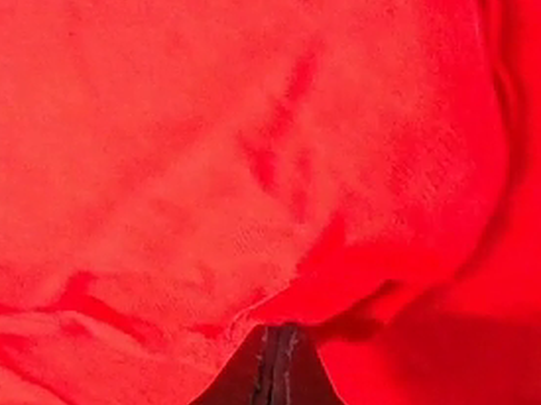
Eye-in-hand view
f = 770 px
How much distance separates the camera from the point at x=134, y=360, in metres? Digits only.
0.221
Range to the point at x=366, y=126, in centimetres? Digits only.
17.6
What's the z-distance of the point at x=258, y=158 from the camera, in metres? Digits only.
0.190
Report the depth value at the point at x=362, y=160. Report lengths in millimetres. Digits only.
178
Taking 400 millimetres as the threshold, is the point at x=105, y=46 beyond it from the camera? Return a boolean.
false
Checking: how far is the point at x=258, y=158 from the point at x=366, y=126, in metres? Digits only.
0.029
